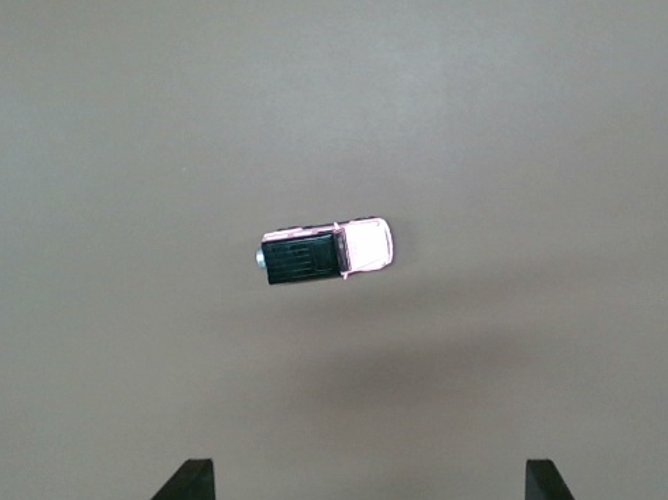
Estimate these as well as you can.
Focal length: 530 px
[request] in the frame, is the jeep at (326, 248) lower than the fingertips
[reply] No.
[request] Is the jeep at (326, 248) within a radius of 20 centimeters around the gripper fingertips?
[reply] No.
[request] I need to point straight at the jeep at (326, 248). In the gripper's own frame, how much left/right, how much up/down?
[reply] Left 6.5 centimeters, up 5.3 centimeters.
